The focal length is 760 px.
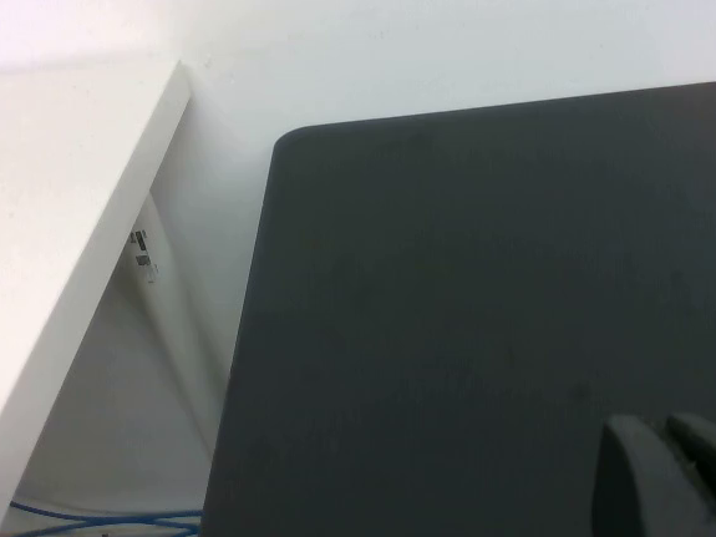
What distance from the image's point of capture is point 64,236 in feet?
1.635

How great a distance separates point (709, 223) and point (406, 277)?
20.3 centimetres

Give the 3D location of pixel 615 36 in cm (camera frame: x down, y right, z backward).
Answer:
(-19.2, 21.3, -63.1)

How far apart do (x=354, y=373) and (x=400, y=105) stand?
318mm

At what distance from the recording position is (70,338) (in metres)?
0.455

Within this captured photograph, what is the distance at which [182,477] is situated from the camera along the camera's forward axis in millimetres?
966

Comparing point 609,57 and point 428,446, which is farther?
point 609,57

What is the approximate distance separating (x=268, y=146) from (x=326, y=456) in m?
0.386

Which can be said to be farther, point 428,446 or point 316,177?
point 316,177

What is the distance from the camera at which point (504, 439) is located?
38.7cm

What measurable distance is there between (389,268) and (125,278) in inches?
14.20

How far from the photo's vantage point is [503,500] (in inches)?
14.20

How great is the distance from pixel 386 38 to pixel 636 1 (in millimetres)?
203

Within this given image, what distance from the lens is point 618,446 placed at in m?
0.104

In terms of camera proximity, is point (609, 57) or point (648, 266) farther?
point (609, 57)

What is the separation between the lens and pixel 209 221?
0.764 metres

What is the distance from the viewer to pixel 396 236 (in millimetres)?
531

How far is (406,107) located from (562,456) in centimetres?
38.8

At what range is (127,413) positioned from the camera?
891 millimetres

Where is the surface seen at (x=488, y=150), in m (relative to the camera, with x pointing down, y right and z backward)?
(-0.095, 0.104, -0.605)

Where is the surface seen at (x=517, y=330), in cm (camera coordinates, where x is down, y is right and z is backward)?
(3.7, 9.4, -44.6)
